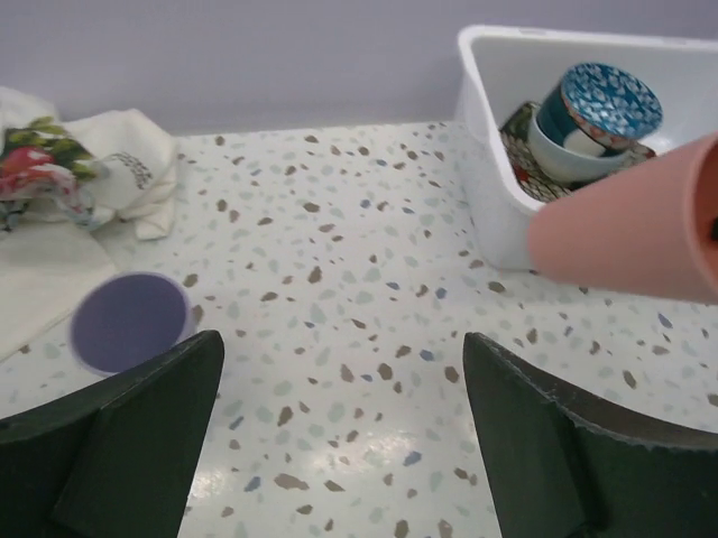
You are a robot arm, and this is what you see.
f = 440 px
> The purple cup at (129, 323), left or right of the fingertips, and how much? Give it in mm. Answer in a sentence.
The horizontal offset in the image from the tool tip to the purple cup at (129, 323) is 196 millimetres left.
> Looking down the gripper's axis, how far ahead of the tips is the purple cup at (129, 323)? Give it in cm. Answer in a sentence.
In the gripper's forward direction, the gap from the tips to the purple cup at (129, 323) measures 13.9 centimetres.
